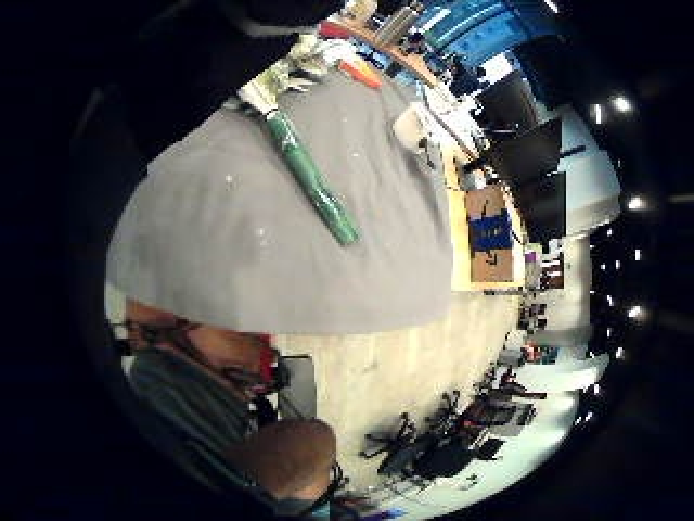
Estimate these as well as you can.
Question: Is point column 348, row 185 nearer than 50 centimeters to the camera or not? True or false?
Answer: true

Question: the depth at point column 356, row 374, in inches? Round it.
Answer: The depth is 35 inches.

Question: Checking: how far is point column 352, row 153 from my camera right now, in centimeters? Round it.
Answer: Depth: 29 centimeters.

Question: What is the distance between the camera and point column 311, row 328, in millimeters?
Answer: Roughly 203 millimeters.

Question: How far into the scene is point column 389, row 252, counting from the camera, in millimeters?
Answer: 302 millimeters or so.

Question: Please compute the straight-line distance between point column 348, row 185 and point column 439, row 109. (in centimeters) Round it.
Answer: They're about 84 centimeters apart.

